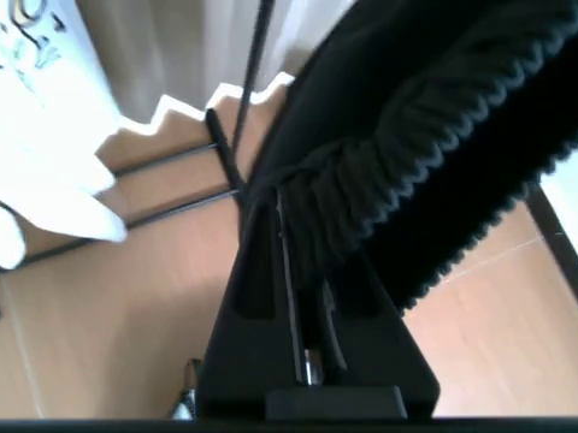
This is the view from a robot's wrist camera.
Q1. Looking from the camera, how much further away is the point at 205,322 than the point at 146,46?
A) 353 mm
B) 207 mm
C) 600 mm
D) 1021 mm
A1. B)

Q2. What's the z-distance of the point at 564,212 from the camera?
A) 2790 mm
B) 1354 mm
A2. B)

Q3. Of the two, the point at 484,256 and the point at 146,410, which one is farther back?
A) the point at 146,410
B) the point at 484,256
A3. B)

Q4. Depth reading at the point at 36,106?
A) 479 mm
B) 332 mm
A4. A)

Q5. Work out how far the point at 35,289 is from the camera's viewpoint.
A) 561 mm
B) 303 mm
C) 1039 mm
A5. C)

Q6. Say how far the point at 484,256 is from the point at 35,289.
A) 2117 mm
B) 1406 mm
A6. B)

Q7. how far away is the point at 564,212 from the point at 146,46
A) 862 mm
B) 1377 mm
A7. B)

